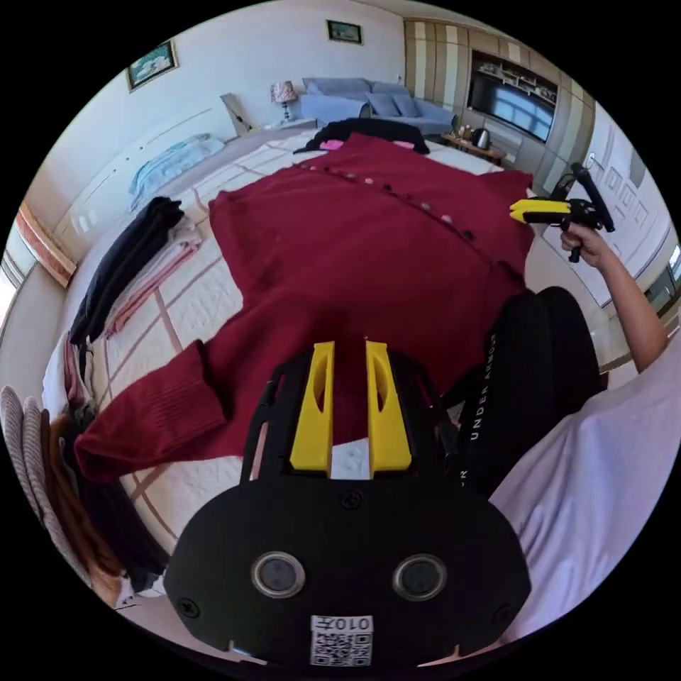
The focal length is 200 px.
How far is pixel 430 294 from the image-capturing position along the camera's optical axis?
192 mm

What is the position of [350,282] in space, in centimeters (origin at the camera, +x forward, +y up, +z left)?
(18.8, 6.3, -0.8)

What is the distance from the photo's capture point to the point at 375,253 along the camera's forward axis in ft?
0.68

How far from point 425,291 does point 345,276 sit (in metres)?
0.08

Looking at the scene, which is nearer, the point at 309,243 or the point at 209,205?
the point at 309,243

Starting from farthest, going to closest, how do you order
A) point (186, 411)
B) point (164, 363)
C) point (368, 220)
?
1. point (368, 220)
2. point (164, 363)
3. point (186, 411)

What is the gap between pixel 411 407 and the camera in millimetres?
80

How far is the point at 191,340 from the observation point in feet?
0.62

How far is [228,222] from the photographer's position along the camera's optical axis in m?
0.24

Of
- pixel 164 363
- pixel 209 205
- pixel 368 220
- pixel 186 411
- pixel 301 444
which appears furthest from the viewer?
pixel 209 205

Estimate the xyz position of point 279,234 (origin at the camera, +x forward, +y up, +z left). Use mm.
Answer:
(230, 148, 82)

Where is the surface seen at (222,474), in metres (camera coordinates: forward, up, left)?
(0.140, -0.116, 0.109)

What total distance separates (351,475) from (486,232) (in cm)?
36.5

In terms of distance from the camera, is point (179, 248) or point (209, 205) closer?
point (179, 248)

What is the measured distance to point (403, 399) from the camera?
0.274 feet

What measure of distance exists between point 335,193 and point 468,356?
303 millimetres

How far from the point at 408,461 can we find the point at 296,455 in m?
0.04

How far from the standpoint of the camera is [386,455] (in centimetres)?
6.4

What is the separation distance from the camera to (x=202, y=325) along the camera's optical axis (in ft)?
0.64

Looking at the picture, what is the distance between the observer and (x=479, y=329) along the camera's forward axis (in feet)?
0.70

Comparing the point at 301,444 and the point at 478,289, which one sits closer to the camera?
the point at 301,444

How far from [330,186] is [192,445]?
400mm

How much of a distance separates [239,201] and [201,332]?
26.8 centimetres
